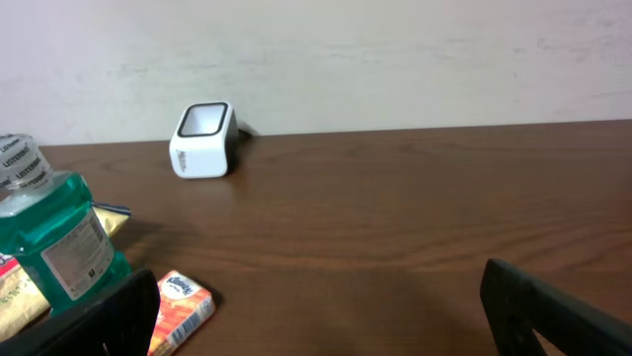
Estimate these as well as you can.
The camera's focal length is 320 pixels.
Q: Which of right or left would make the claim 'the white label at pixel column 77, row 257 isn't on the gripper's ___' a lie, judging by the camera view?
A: left
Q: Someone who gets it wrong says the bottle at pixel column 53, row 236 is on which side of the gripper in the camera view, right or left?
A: right
